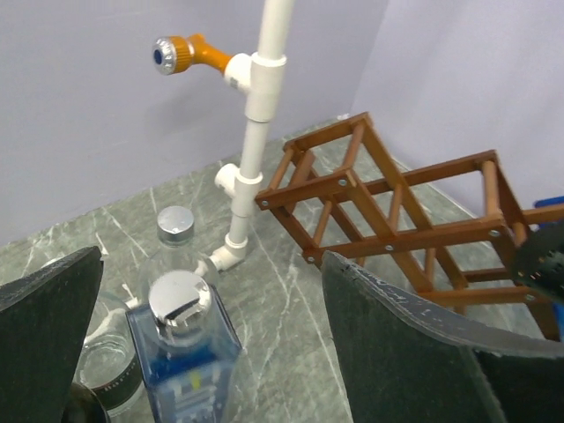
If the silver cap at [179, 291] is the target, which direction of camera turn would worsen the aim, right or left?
Right.
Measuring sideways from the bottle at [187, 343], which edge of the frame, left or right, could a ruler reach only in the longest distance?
Right.
